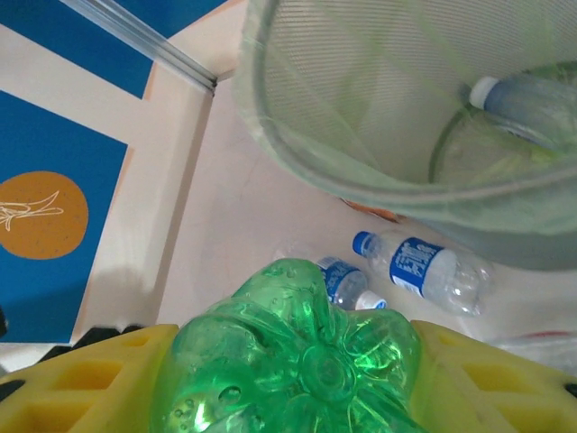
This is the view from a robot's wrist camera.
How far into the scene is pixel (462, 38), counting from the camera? Around 33.5 cm.
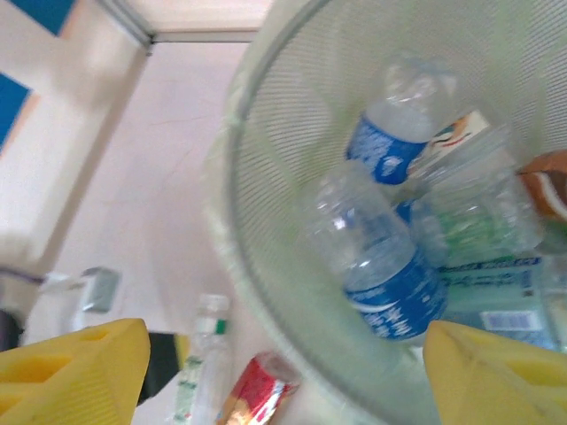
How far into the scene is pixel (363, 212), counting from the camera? Around 22.9 cm.
